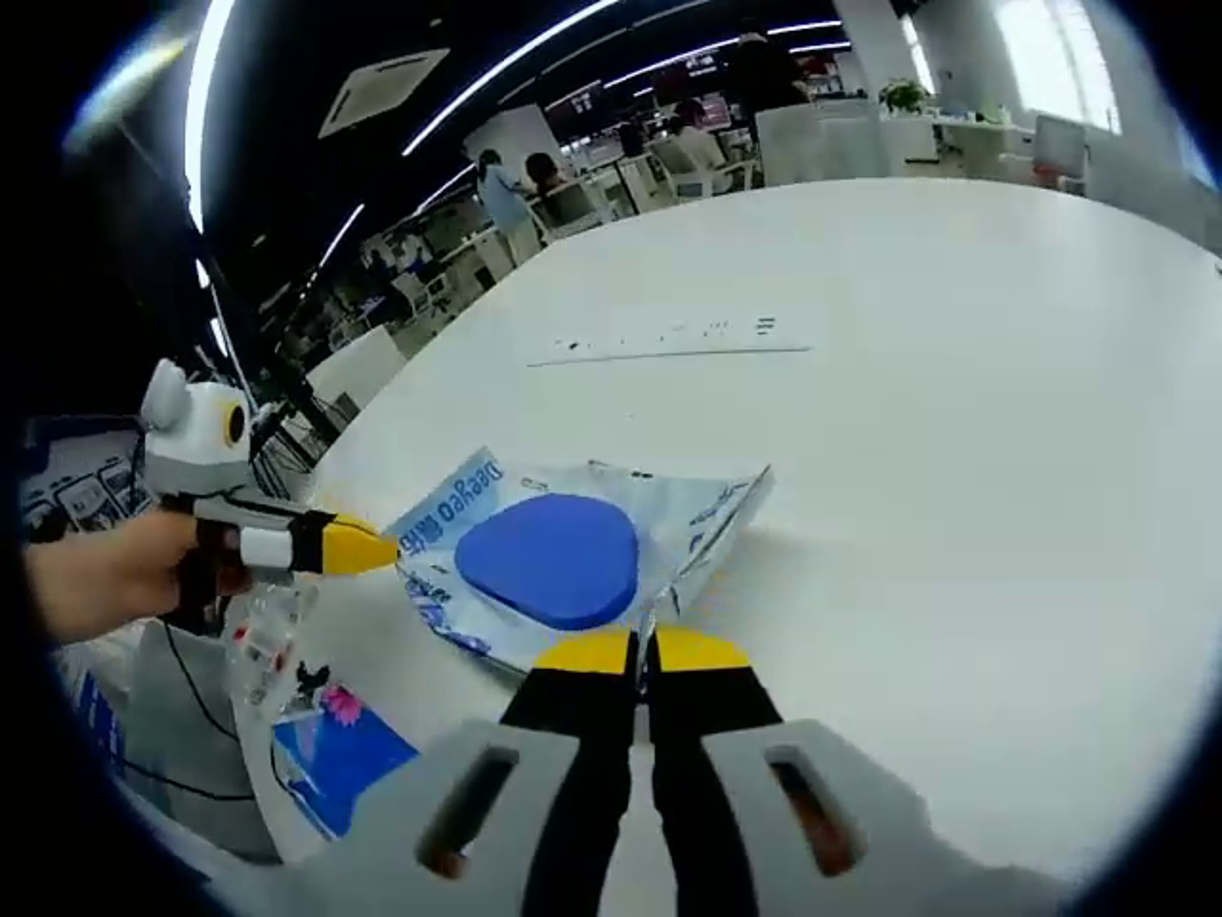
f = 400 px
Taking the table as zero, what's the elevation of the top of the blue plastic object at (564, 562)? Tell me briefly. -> It reaches 3.4 cm.
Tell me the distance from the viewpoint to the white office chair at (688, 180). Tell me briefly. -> Looks like 219.1 cm.
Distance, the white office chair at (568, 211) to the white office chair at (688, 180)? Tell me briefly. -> roughly 81.9 cm
